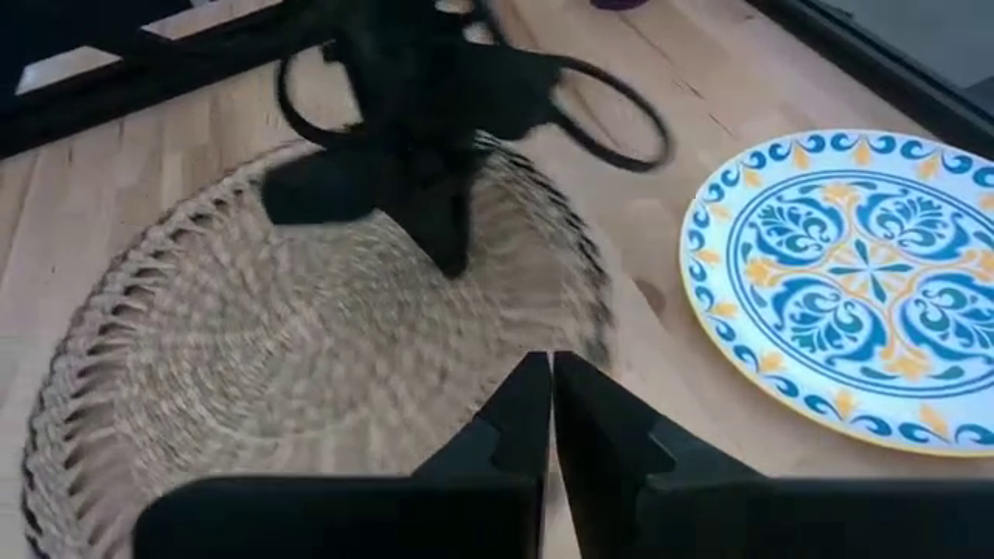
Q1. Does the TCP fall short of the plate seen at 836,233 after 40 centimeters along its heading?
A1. no

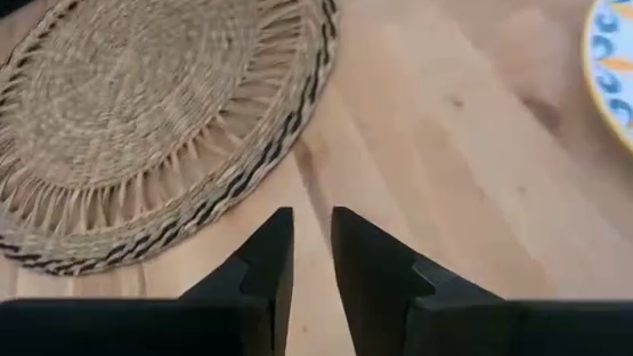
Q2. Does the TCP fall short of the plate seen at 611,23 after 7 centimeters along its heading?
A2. yes

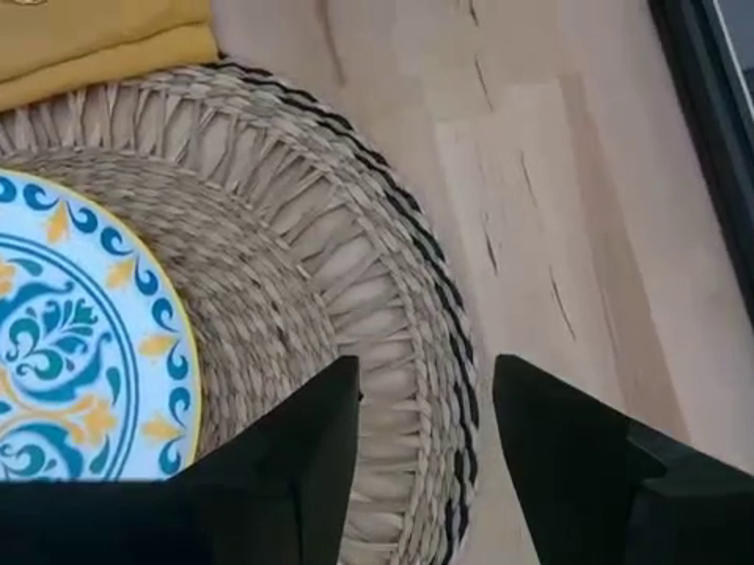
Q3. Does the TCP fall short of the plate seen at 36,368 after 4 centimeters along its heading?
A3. yes

